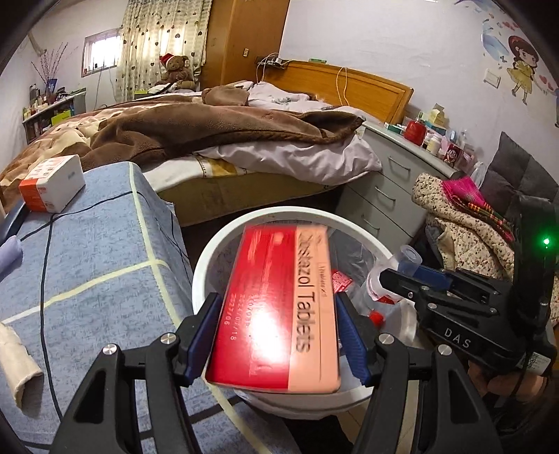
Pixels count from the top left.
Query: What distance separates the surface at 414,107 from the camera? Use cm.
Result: 82.2 centimeters
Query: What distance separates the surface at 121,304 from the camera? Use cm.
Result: 15.5 centimeters
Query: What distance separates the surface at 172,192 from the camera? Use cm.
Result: 52.9 centimeters
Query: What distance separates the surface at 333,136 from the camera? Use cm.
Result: 72.7 centimeters
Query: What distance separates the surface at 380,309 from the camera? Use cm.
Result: 24.6 centimeters
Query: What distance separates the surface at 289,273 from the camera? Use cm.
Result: 11.9 centimeters
